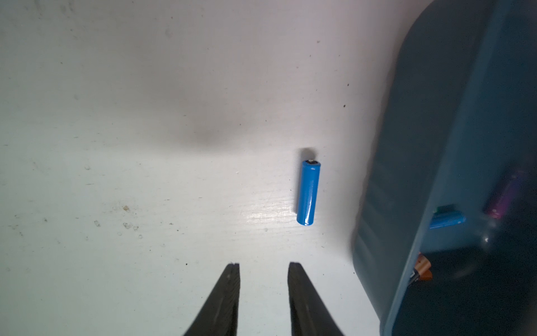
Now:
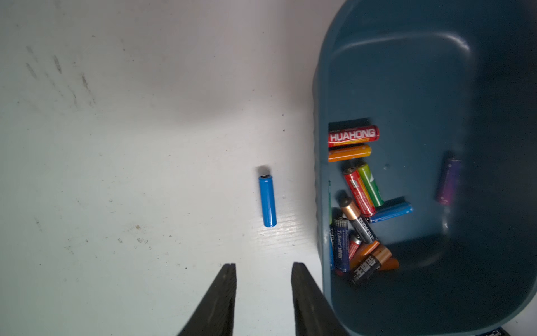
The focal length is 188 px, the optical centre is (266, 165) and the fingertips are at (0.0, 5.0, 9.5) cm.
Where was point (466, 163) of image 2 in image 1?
[532, 175]
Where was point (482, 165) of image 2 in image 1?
out of view
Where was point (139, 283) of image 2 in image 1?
[121, 278]
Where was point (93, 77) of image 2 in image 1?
out of view
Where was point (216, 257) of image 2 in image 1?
[228, 254]
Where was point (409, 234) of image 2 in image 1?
[447, 245]
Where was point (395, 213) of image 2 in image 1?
[446, 222]
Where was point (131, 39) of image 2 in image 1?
out of view
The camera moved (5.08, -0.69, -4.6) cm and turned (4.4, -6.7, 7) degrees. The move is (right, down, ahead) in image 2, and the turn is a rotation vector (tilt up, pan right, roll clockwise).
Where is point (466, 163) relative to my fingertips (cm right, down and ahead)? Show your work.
Match in image 1: (532, 175)
Lens distortion: small
Without the rotation = (532, 175) rotated by (-4.4, 6.7, -7) degrees = (612, 152)
Parallax in x = 612 - 466 = 146 px
Pixels from centre = 612 - 266 = 346 px
Depth = (focal length × move right - pixels from centre × move ahead) / parallax = (188 × 5.08 - 346 × (-4.6)) / 146 = (955.04 - (-1591.6)) / 146 = 2546.64 / 146 = 17.4 cm
Right of the camera = (x - centre x) × depth / focal length = (466 - 266) × 17.4 / 188 = 18.5 cm
Down from the camera = (y - centre y) × depth / focal length = (163 - 165) × 17.4 / 188 = -0.2 cm
Offset = (right, down, depth) - fingertips = (18.5, -0.2, 17.4) - (0.0, 5.0, 9.5) = (18.5, -5.2, 7.9) cm
Would the fingertips close on that exact spot? no
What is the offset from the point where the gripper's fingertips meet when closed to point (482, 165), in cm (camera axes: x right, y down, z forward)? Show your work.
Match in image 1: out of view, so can't triangulate
Depth by eye ≈ 16.5 cm
Right of the camera = (x - centre x) × depth / focal length = (482 - 266) × 16.5 / 188 = 19.0 cm
Down from the camera = (y - centre y) × depth / focal length = (165 - 165) × 16.5 / 188 = 0.0 cm
Offset = (right, down, depth) - fingertips = (19.0, 0.0, 16.5) - (0.0, 5.0, 9.5) = (19.0, -5.0, 7.0) cm
Would the fingertips close on that exact spot? no
